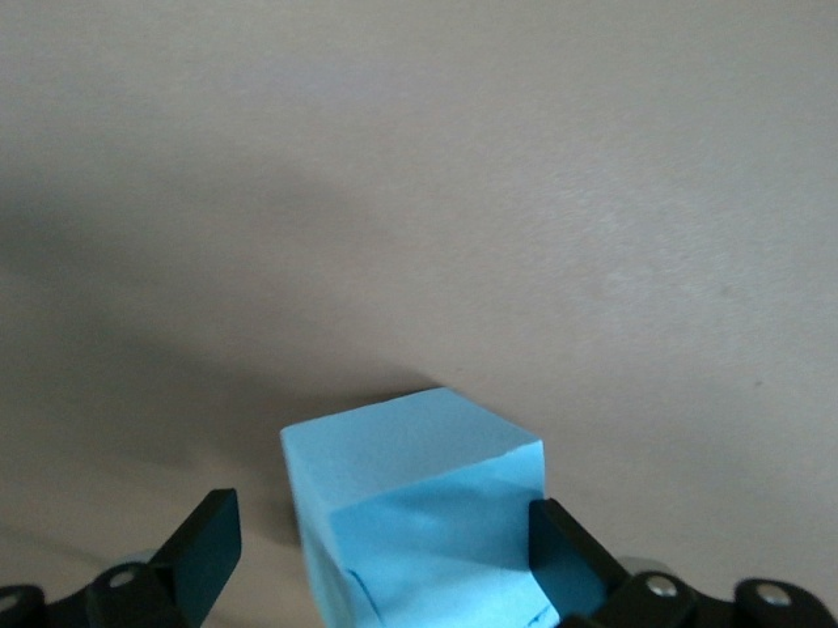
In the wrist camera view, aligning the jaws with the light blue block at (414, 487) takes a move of 0.9 cm to the right and 2.1 cm up.
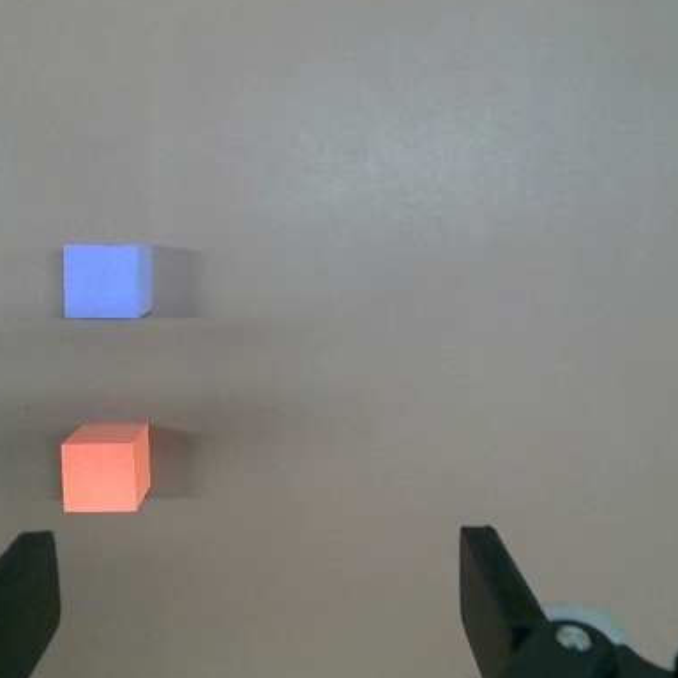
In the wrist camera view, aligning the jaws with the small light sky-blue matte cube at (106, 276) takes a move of 14.6 cm to the left and 2.7 cm up.
